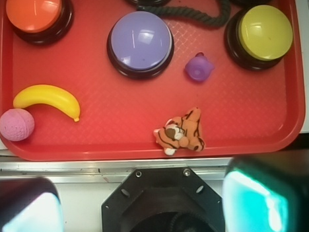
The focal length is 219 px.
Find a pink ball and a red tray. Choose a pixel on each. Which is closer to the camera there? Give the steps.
Pink ball: at (16, 123), depth: about 24.8 cm
Red tray: at (96, 142), depth: about 28.1 cm
Compare the depths: 24.8 < 28.1
Answer: pink ball
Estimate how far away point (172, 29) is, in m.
0.29
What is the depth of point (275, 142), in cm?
27.8
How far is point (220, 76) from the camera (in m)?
0.29
